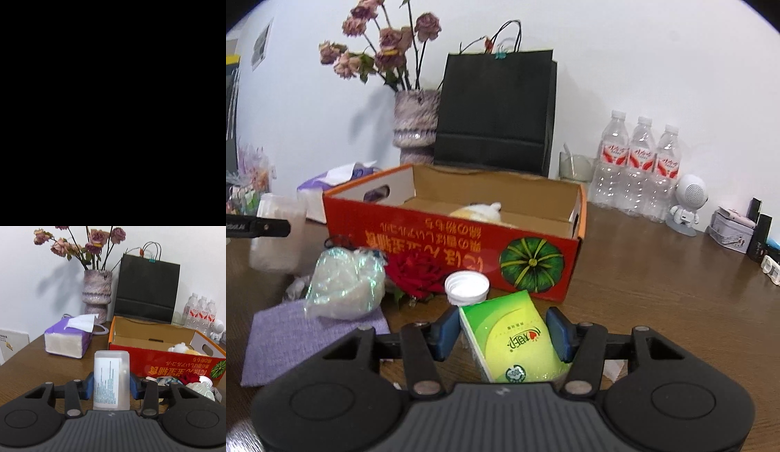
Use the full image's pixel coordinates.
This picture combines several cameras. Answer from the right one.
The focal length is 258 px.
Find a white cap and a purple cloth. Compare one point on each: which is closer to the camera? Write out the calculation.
White cap: at (467, 287), depth ≈ 23.3 cm
Purple cloth: at (295, 338), depth ≈ 15.0 cm
Compare the depths: 15.0 < 23.3
Answer: purple cloth
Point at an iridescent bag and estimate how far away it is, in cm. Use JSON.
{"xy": [343, 285], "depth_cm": 16.1}
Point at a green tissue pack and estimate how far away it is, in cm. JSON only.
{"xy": [517, 341], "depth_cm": 12.0}
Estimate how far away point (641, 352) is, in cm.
7.0
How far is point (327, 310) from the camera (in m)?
0.158
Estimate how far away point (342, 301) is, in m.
0.160
